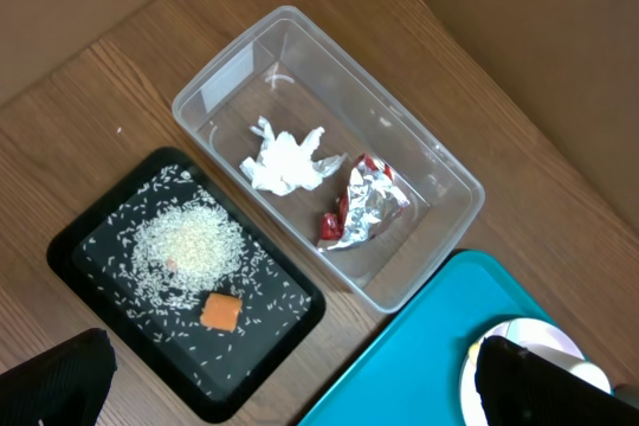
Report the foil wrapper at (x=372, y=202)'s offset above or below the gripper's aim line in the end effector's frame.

Shift 11.4 cm down.

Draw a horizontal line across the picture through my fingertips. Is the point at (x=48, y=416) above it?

No.

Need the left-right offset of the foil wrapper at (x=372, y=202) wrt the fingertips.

Probably 8.9 cm to the right.

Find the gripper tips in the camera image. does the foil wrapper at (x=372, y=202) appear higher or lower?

In the camera image, the foil wrapper at (x=372, y=202) appears higher than the gripper tips.

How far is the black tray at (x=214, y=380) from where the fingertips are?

39.5 cm away.

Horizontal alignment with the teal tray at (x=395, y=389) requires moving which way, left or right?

Right, as far as I can tell.

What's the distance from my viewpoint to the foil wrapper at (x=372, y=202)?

Somewhere near 44.8 cm.

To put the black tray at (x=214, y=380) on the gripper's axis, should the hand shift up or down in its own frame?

Go down.

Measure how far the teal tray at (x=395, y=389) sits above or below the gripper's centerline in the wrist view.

Estimate: 33.2 cm down.

